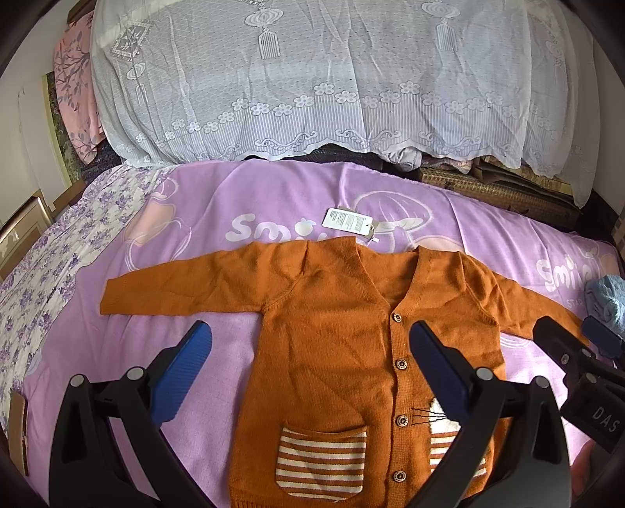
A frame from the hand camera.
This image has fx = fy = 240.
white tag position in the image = [347, 222]
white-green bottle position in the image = white-green bottle not visible
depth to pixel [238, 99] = 53.4 centimetres
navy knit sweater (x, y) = navy knit sweater not found
